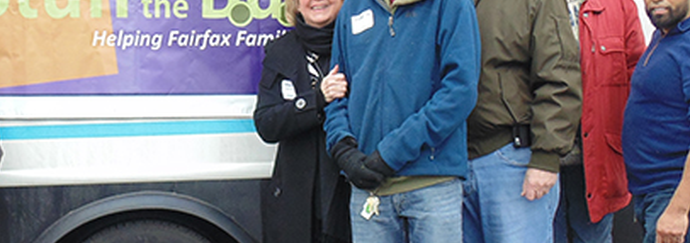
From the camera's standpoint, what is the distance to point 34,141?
361cm

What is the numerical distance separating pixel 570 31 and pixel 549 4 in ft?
0.36

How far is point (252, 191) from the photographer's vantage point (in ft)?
12.4

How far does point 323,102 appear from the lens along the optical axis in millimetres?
3430

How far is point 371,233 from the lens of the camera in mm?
3344

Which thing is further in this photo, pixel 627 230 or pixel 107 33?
pixel 627 230

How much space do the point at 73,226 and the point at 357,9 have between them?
1.30 meters

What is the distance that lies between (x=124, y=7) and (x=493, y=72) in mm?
1330

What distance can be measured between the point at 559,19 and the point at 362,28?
0.62m

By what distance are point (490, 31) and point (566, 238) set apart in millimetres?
1055

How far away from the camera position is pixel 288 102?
3.45m

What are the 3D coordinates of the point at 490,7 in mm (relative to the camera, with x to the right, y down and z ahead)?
(454, -362, 3310)

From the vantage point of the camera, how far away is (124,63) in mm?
3651

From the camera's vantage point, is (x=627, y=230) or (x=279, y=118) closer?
(x=279, y=118)

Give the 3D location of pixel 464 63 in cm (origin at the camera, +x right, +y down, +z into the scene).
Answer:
(35, -17, 311)

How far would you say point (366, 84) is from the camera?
324 centimetres

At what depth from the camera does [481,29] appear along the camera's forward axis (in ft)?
10.8

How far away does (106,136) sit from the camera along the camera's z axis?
12.0ft

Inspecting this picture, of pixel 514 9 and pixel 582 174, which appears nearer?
pixel 514 9

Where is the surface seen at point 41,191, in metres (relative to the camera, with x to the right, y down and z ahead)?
(-1.11, 0.26, 3.62)

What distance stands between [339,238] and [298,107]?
1.63 ft
